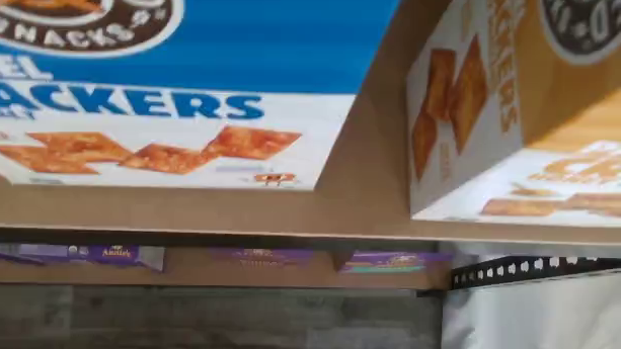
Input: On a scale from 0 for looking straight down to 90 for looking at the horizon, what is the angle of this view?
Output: 13 deg
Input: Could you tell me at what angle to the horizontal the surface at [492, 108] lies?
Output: 89 deg
